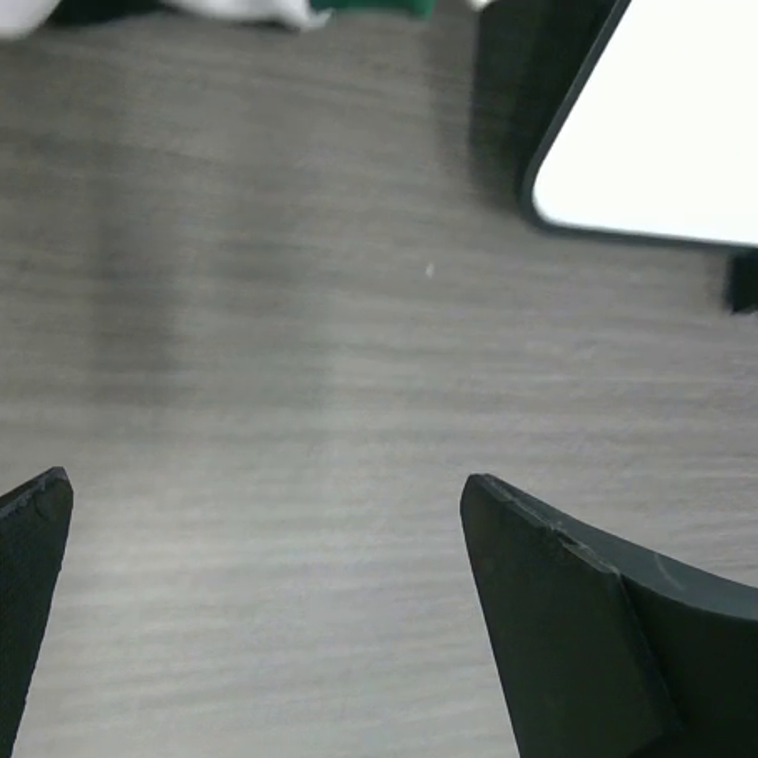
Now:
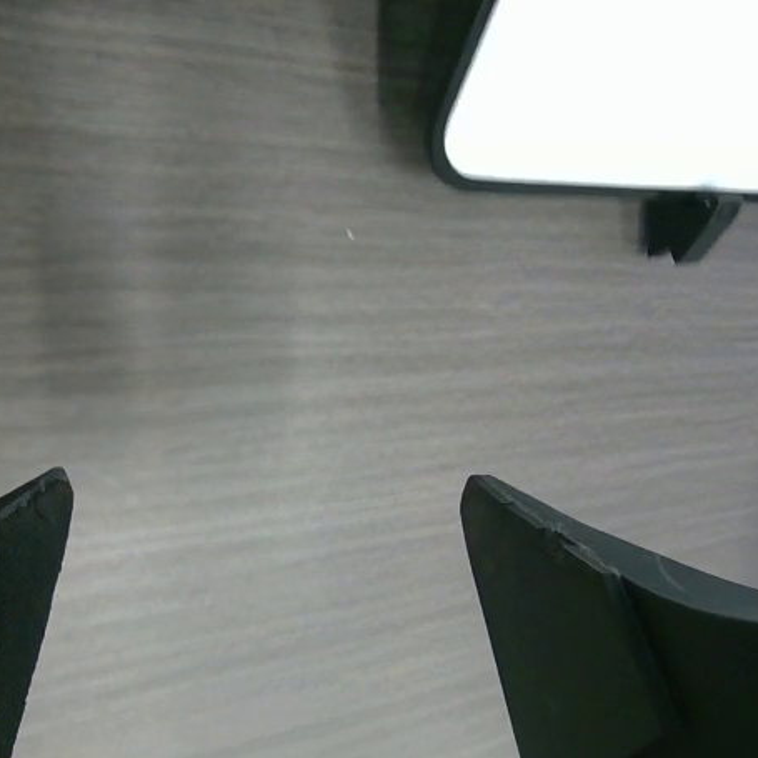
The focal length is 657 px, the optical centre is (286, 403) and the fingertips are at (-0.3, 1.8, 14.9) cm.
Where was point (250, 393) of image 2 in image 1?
[314, 419]
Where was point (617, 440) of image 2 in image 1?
[686, 498]
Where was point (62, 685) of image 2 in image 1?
[108, 690]
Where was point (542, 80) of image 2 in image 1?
[641, 131]
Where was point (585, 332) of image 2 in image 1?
[661, 385]
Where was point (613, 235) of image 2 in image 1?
[698, 290]
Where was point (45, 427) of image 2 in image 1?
[108, 434]
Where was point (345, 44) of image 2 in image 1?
[441, 84]
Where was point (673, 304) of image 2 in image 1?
[755, 363]
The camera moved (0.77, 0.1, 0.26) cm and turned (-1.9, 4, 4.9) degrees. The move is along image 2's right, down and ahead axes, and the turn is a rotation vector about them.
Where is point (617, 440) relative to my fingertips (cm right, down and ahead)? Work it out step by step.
In image 1: (686, 498)
Lens distortion: small, but the point shifts too little to triangulate reliably
Depth by eye ≈ 30.7 cm
Right of the camera ≈ 15.6 cm
Down from the camera ≈ 1.8 cm
Offset = (right, down, depth) - fingertips = (15.6, 1.8, 30.7) - (-0.3, 1.8, 14.9) = (15.9, 0.0, 15.8) cm
Between the fingers? no
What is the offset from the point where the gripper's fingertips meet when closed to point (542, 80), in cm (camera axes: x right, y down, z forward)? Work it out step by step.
In image 1: (641, 131)
Lens distortion: small
With the camera's turn undone = (641, 131) rotated by (1.9, -4, -4.9) degrees = (564, 88)
Shift in x = 564 - 542 = 22 px
Pixels from centre = 564 - 286 = 278 px
Depth = (focal length × move right - pixels from centre × move ahead) / shift = (657 × 0.77 - 278 × 0.26) / 22 = (505.89 - 72.28) / 22 = 433.61 / 22 = 19.7 cm
Right of the camera ≈ 7.8 cm
Down from the camera ≈ -9.8 cm
Offset = (right, down, depth) - fingertips = (7.8, -9.8, 19.7) - (-0.3, 1.8, 14.9) = (8.1, -11.6, 4.8) cm
Between the fingers? no
